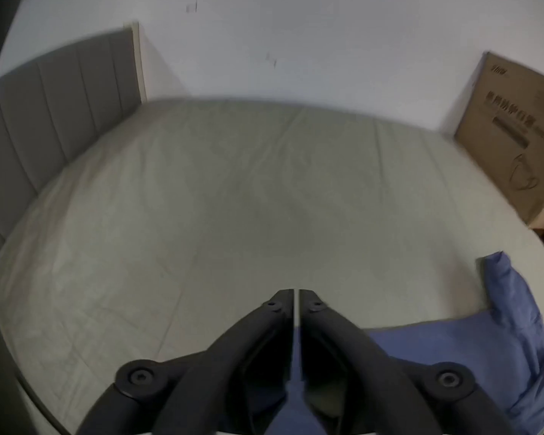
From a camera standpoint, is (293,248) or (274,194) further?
(274,194)

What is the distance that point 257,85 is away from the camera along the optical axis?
0.753m

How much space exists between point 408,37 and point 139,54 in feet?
3.648

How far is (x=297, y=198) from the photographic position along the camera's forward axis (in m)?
0.397

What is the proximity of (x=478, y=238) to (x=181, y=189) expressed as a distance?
0.652 m

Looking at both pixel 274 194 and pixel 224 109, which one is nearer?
pixel 274 194

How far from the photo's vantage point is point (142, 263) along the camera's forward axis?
286 millimetres

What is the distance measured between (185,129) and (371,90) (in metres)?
0.716

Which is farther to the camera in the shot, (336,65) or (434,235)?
(336,65)

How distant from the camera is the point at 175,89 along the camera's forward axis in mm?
779

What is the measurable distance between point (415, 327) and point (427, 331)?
2.1cm

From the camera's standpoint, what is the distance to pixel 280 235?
0.338 metres

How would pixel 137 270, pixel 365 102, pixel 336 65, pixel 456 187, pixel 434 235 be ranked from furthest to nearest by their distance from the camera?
pixel 365 102 → pixel 336 65 → pixel 456 187 → pixel 434 235 → pixel 137 270

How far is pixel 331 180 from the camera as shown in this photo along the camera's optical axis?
44.0 centimetres

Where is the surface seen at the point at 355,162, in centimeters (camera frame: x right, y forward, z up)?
(20.5, 49.2, 13.3)

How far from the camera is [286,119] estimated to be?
63.9 centimetres

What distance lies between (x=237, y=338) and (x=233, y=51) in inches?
35.45

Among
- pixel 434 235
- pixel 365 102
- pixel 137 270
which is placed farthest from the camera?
pixel 365 102

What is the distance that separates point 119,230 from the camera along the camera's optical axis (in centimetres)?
32.1

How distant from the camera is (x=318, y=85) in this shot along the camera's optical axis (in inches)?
28.51

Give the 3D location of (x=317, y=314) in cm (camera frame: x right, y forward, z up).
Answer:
(1.8, 8.3, -4.1)

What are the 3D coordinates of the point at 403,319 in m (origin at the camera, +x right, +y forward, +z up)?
(0.177, 0.242, -0.148)

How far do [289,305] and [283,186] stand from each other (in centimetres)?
33.9
